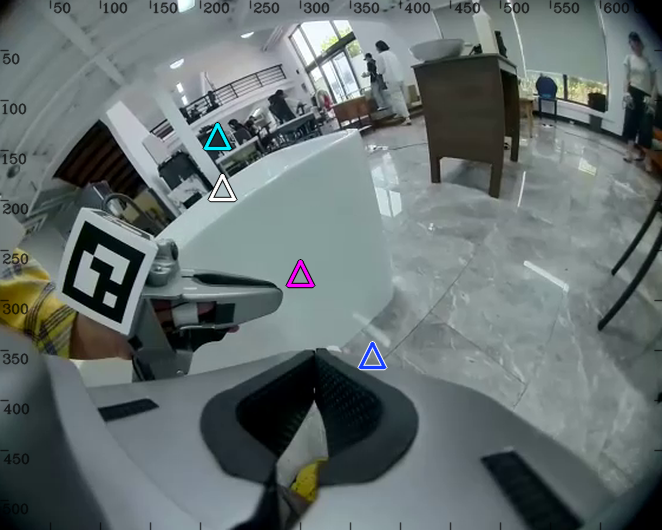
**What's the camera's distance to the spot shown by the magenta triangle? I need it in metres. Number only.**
0.349

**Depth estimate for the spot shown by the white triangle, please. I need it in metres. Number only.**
0.721

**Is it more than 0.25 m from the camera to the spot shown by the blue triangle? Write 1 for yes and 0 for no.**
1

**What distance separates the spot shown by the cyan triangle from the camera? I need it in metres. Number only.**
2.081

